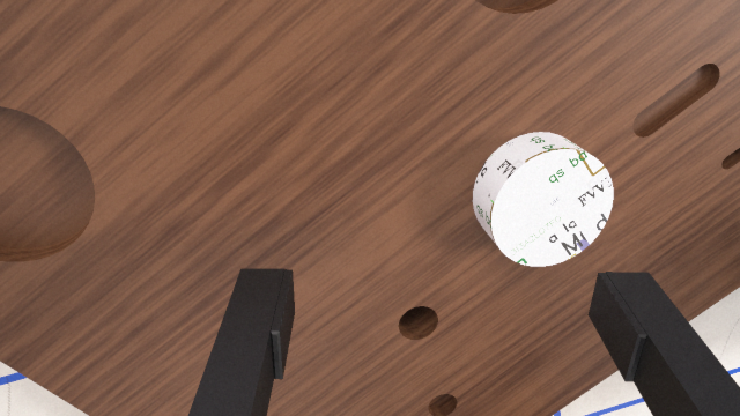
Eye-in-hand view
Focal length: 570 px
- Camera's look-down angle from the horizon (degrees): 62 degrees
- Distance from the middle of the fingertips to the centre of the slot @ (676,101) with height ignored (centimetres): 8.0 cm
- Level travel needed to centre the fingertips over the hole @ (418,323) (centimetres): 3.6 cm
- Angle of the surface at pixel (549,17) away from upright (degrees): 90 degrees
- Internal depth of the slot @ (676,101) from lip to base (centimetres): 0.3 cm
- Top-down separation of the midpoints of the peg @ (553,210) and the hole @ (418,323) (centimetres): 5.1 cm
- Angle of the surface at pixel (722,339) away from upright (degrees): 90 degrees
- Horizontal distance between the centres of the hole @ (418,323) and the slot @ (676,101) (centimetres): 9.4 cm
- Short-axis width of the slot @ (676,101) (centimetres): 0.8 cm
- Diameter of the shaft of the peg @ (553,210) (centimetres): 3.3 cm
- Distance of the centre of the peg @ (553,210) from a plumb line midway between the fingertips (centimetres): 3.6 cm
